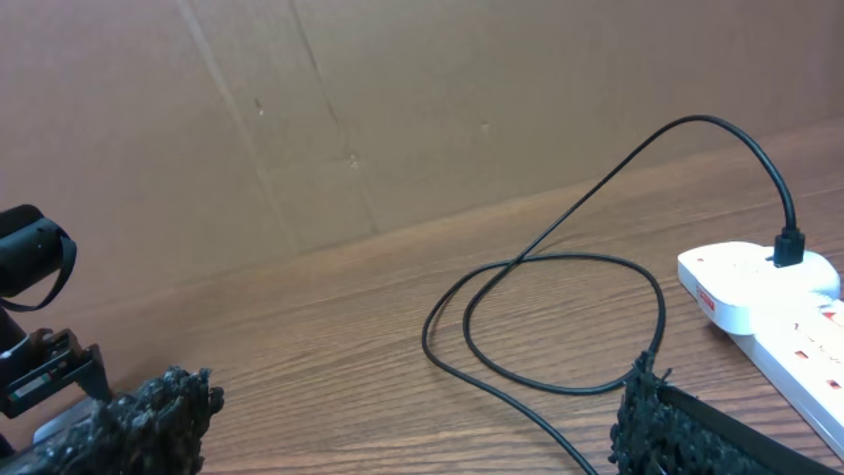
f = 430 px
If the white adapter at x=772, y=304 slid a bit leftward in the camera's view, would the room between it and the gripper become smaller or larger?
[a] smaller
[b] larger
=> [a] smaller
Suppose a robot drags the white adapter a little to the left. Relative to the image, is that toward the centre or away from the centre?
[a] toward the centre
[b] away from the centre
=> [a] toward the centre
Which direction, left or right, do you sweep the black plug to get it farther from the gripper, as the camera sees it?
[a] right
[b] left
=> [a] right
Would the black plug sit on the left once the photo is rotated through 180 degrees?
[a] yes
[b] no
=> [a] yes
